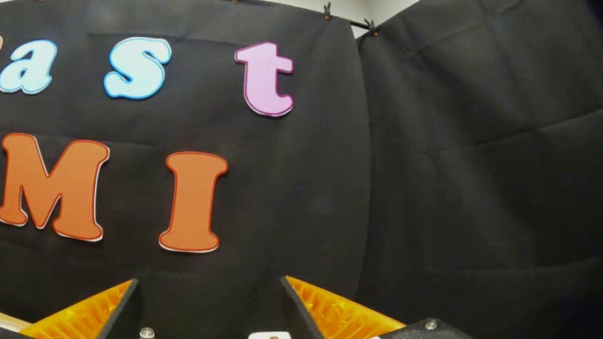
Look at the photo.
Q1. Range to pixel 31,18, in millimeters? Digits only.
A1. 499

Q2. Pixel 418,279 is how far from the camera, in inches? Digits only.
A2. 27.7

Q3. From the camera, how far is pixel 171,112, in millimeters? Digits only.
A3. 700

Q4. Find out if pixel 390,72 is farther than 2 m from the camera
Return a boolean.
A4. false

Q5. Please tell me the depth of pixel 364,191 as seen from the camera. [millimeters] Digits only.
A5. 917

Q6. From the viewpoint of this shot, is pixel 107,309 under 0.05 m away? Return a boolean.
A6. false

